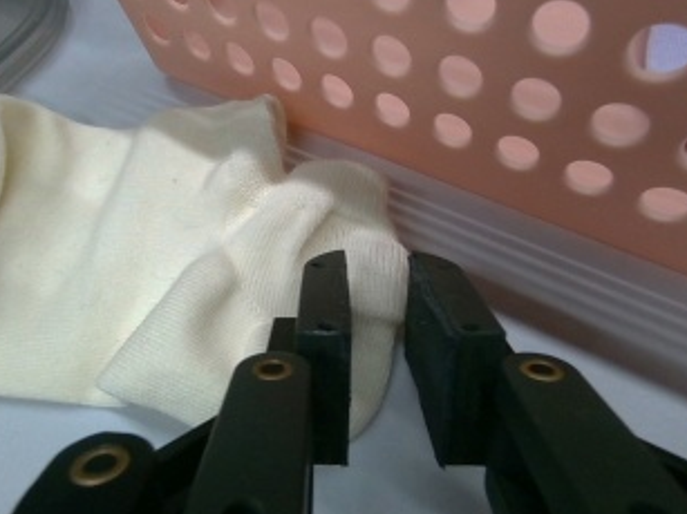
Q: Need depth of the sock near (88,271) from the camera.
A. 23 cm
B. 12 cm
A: B. 12 cm
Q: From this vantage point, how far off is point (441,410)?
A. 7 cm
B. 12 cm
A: A. 7 cm
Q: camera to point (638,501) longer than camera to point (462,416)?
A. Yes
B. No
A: B. No
